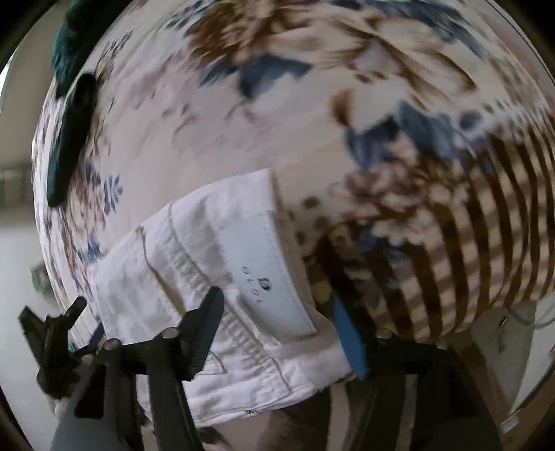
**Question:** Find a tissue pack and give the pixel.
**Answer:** No tissue pack in view, so I can't say.

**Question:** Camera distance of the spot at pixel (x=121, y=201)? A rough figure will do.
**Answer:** Around 9 inches.

